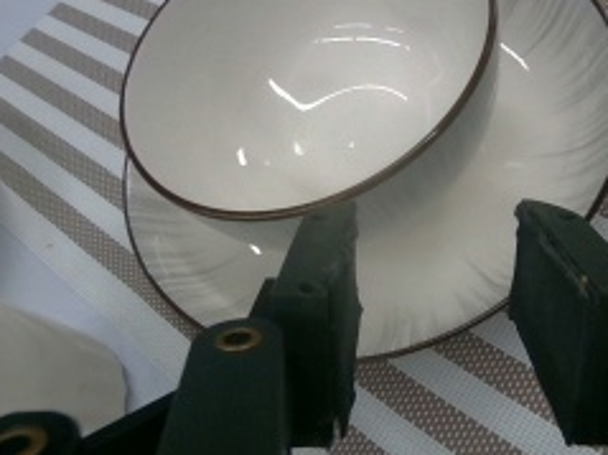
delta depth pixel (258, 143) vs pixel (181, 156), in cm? 3
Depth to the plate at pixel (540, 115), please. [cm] 19
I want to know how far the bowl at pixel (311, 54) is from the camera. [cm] 21
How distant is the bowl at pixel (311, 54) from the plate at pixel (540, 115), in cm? 9
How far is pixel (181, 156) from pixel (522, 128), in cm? 12
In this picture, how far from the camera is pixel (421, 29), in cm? 19
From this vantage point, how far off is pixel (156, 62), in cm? 18
